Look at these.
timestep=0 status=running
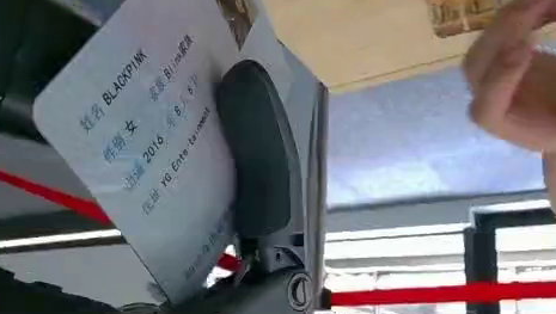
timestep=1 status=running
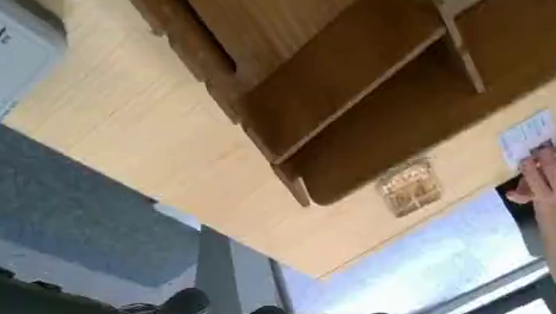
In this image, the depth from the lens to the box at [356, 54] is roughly 0.25m.
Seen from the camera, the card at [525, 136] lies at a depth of 0.55m.
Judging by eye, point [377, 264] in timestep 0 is 3.66m from the camera.
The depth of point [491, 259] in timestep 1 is 2.96m.
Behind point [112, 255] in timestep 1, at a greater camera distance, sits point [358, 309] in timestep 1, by 1.16m.
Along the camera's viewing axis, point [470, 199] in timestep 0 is 3.27m out.
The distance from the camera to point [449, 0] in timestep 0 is 0.46m.
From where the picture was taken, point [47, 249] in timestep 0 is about 3.38m away.
